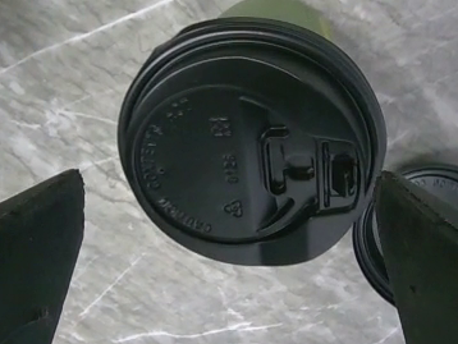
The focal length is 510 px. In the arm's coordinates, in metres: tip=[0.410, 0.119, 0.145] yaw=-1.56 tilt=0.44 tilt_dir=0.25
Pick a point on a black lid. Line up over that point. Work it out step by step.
Black lid: at (253, 132)
Spot straight below the gripper: (235, 159)
Gap right in the image ≈ 0.006 m
Gap up in the image ≈ 0.010 m
Image right, in the arm's axes = (cos(yaw), sin(yaw)) = (cos(-1.56), sin(-1.56)) = (0.011, -1.000)
Image up, in the arm's axes = (-sin(yaw), cos(yaw)) = (1.000, 0.011)
Move = gap right × image right + gap up × image up = 0.006 × (0.011, -1.000) + 0.010 × (1.000, 0.011) = (0.010, -0.006) m
Goal = tip + move = (0.410, 0.119) + (0.010, -0.006) = (0.420, 0.113) m
Length of the move = √(0.010² + (-0.006)²) = 0.012 m
Lined up already (within 0.02 m)? 0.012 < 0.02, so yes
